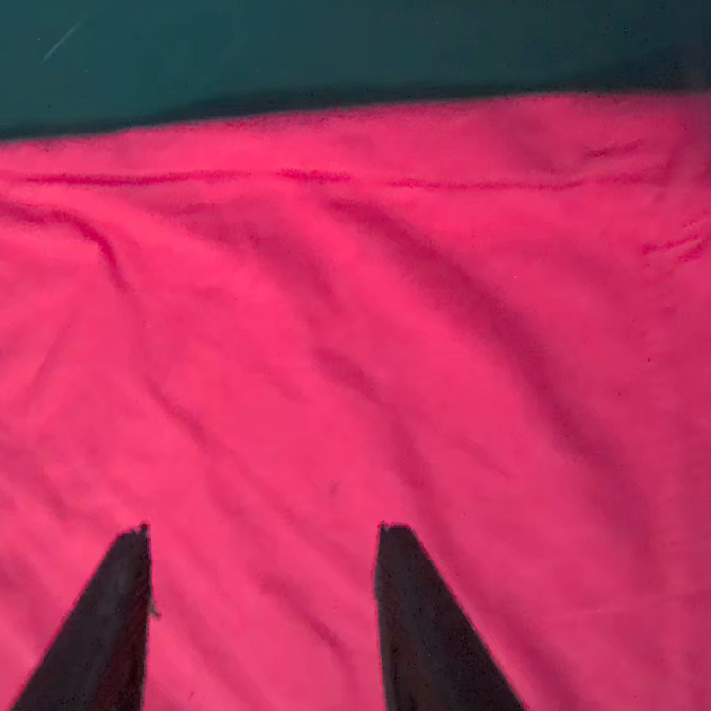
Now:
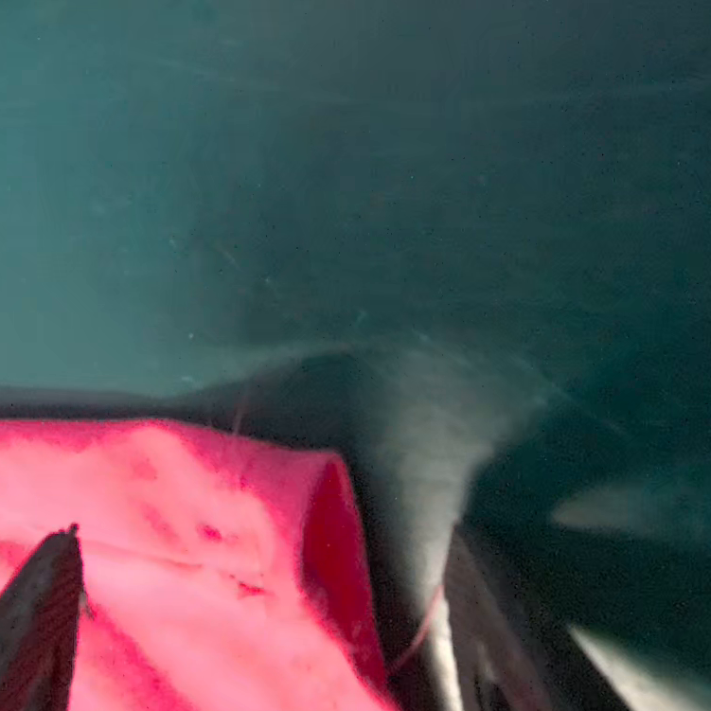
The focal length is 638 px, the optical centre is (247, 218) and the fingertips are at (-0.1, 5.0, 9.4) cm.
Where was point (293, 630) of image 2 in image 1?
[659, 217]
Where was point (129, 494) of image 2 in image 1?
[511, 140]
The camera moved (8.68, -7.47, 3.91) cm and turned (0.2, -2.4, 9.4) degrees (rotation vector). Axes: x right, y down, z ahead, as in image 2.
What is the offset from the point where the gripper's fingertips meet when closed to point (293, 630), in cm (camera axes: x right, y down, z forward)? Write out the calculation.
Match in image 1: (659, 217)
Lens distortion: small
With the camera's turn undone = (659, 217) rotated by (-0.2, 2.4, -9.4) degrees = (692, 148)
Shift in y = 148 - 630 = -482 px
Pixels from centre = 148 - 218 = -70 px
Depth = (focal length · move down - pixels from centre · move ahead) / shift = (638 · (-7.47) - (-70) · 3.91) / (-482) = (-4765.86 - (-273.7)) / (-482) = -4492.16 / (-482) = 9.3 cm
Right of the camera ≈ 0.7 cm
Down from the camera ≈ 5.7 cm
Offset = (right, down, depth) - fingertips = (0.7, 5.7, 9.3) - (-0.1, 5.0, 9.4) = (0.8, 0.7, -0.1) cm
Between the fingers? yes
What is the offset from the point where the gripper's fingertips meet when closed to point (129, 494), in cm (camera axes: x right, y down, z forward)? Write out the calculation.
Match in image 1: (511, 140)
Lens distortion: small
With the camera's turn undone = (511, 140) rotated by (-0.2, 2.4, -9.4) degrees = (526, 96)
Shift in y = 96 - 494 = -398 px
Pixels from centre = 96 - 218 = -122 px
Depth = (focal length · move down - pixels from centre · move ahead) / shift = (638 · (-7.47) - (-122) · 3.91) / (-398) = (-4765.86 - (-477.02)) / (-398) = -4288.84 / (-398) = 10.8 cm
Right of the camera ≈ -2.0 cm
Down from the camera ≈ 4.4 cm
Offset = (right, down, depth) - fingertips = (-2.0, 4.4, 10.8) - (-0.1, 5.0, 9.4) = (-1.9, -0.6, 1.4) cm
Between the fingers? no
